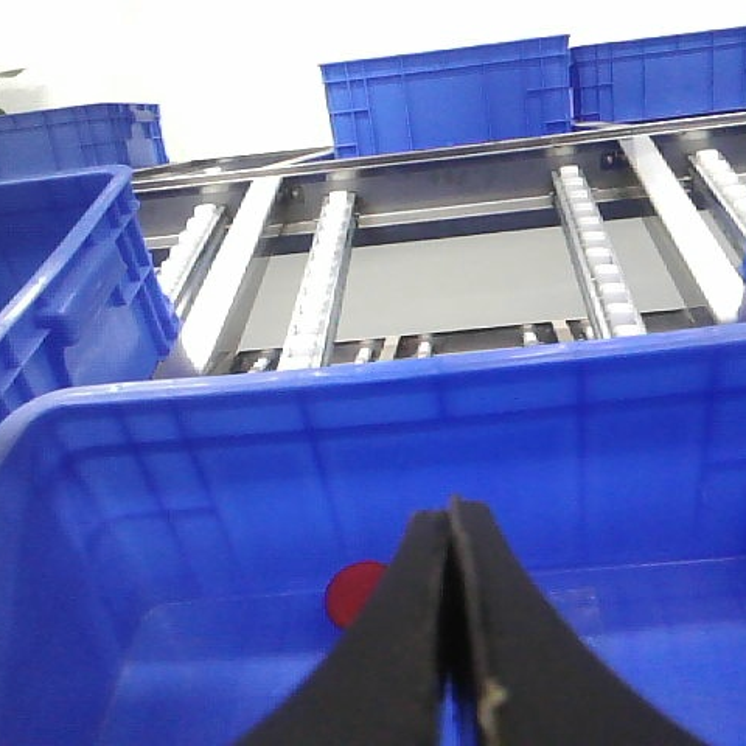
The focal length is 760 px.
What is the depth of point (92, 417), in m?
0.389
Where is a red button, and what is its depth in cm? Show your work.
Location: (352, 586)
Opposite edges: (331, 618), (367, 562)
Size in the image = √((367 − 331)² + (618 − 562)²) = 67 px
Physical size ≈ 3.2 cm
Depth = focal length × physical size ÷ size in the image = 760 × 3.2 ÷ 67 = 36.3 cm
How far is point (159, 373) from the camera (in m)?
0.666
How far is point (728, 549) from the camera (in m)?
0.450
